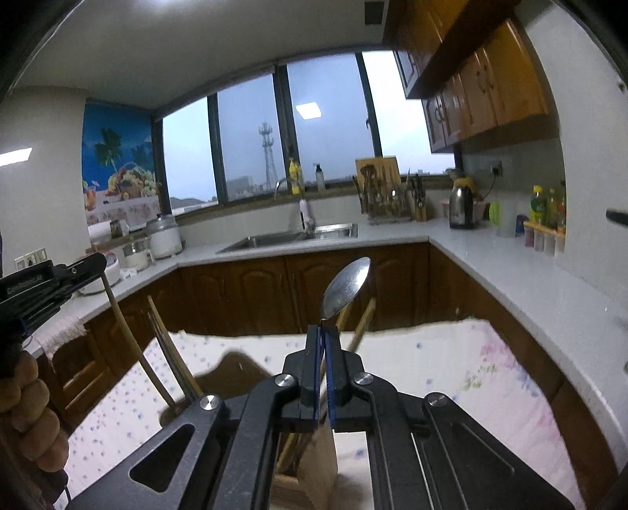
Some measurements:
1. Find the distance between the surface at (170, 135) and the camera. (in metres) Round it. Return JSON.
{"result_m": 1.77}
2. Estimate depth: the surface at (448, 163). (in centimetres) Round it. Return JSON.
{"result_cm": 157}
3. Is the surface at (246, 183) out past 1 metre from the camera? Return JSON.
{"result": true}
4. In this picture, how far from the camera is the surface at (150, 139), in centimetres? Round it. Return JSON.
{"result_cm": 167}
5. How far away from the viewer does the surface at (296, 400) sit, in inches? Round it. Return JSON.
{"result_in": 3}
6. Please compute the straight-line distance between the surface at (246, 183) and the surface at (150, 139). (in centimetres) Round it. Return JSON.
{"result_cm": 118}
